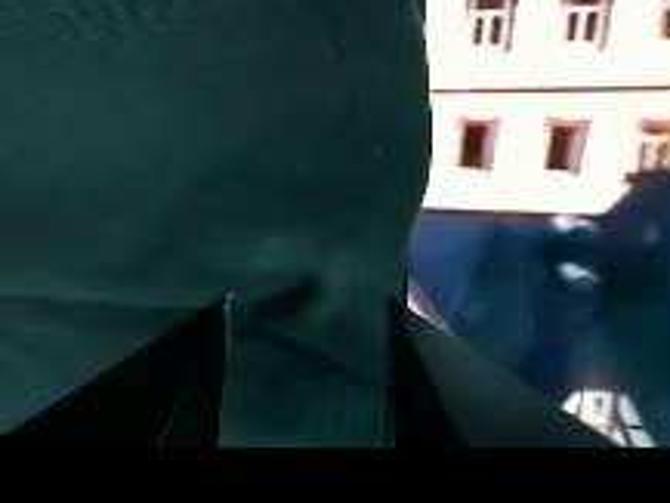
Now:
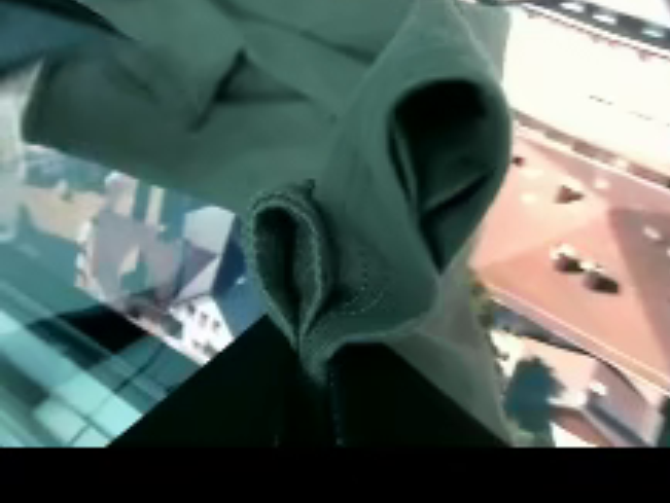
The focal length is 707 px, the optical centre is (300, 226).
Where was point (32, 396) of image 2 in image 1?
out of view
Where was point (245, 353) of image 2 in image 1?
on the gripper
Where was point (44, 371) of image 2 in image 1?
out of view
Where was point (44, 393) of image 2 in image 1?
out of view
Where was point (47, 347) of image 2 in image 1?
out of view
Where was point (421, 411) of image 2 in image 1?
on the gripper
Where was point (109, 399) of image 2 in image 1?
out of view
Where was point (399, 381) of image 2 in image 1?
on the gripper
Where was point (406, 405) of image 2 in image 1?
on the gripper
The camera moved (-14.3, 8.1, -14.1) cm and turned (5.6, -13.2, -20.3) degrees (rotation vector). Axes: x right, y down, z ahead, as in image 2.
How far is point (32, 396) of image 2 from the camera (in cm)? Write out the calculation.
Match in image 1: out of view, so can't triangulate
Depth ≈ 73.0 cm
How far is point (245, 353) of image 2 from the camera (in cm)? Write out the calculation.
Match in image 1: it moves with the camera, so can't triangulate
Depth ≈ 15.6 cm
